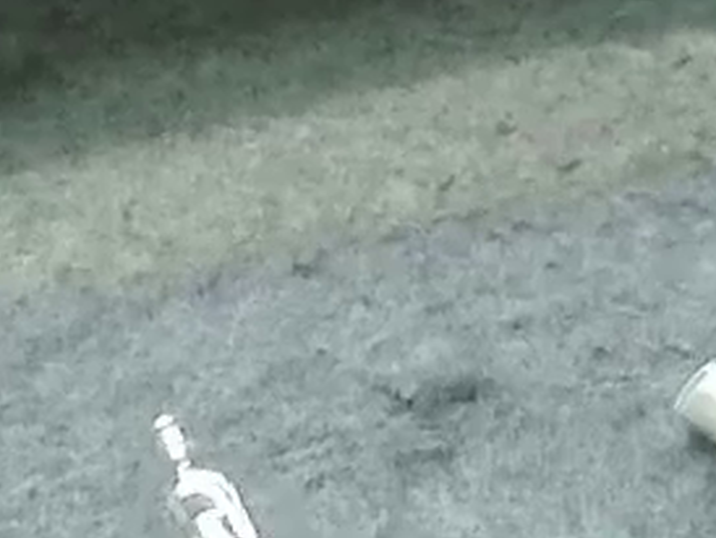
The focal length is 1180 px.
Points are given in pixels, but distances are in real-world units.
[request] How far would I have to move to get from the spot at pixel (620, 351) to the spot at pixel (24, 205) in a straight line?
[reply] Looks like 0.201 m.
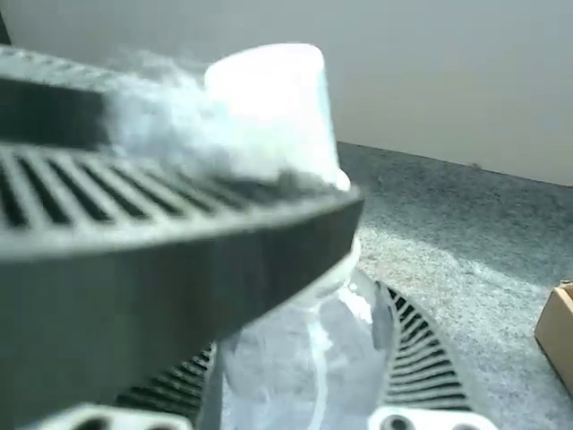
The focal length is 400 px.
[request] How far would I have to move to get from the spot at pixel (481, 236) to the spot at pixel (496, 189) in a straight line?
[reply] Looks like 0.085 m.
